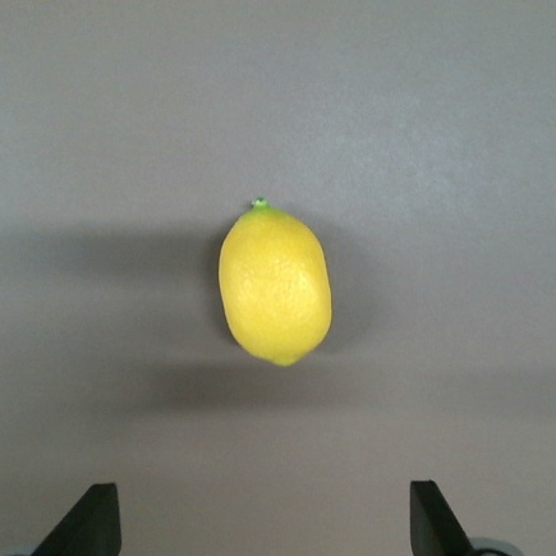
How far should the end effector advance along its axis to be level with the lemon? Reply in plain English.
9.7 centimetres in the pointing direction.

